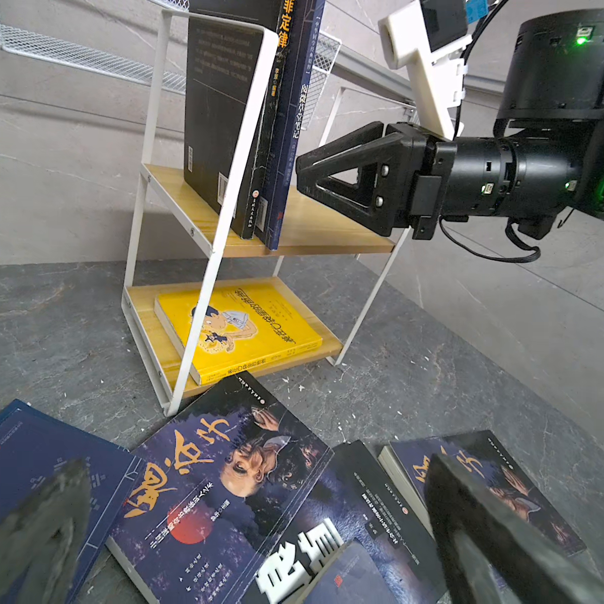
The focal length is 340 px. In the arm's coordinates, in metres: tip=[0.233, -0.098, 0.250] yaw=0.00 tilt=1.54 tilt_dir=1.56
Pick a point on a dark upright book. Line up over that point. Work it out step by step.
Dark upright book: pixel (220, 114)
Where the gripper would land: below the image
Gap right in the image ≈ -0.051 m
Gap up in the image ≈ 0.292 m
Image right, in the arm's axes = (cos(yaw), sin(yaw)) = (cos(0.00), sin(0.00)) = (1.000, 0.000)
Image up, in the arm's axes = (-sin(yaw), cos(yaw)) = (0.000, 1.000)
Move = gap right × image right + gap up × image up = -0.051 × (1.000, 0.000) + 0.292 × (0.000, 1.000) = (-0.051, 0.292) m
Target = tip + move = (0.233, -0.098) + (-0.051, 0.292) = (0.182, 0.194) m
Distance to move = √((-0.051)² + 0.292²) = 0.296 m
Already lined up (within 0.02 m)? 0.296 ≥ 0.02, so no
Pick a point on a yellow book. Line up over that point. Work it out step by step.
Yellow book: pixel (241, 324)
Where the gripper would land: below the image
Gap right in the image ≈ 0.024 m
Gap up in the image ≈ 0.340 m
Image right, in the arm's axes = (cos(yaw), sin(yaw)) = (cos(0.00), sin(0.00)) = (1.000, 0.000)
Image up, in the arm's axes = (-sin(yaw), cos(yaw)) = (0.000, 1.000)
Move = gap right × image right + gap up × image up = 0.024 × (1.000, 0.000) + 0.340 × (0.000, 1.000) = (0.024, 0.340) m
Target = tip + move = (0.233, -0.098) + (0.024, 0.340) = (0.257, 0.242) m
Distance to move = √(0.024² + 0.340²) = 0.341 m
Already lined up (within 0.02 m)? 0.341 ≥ 0.02, so no
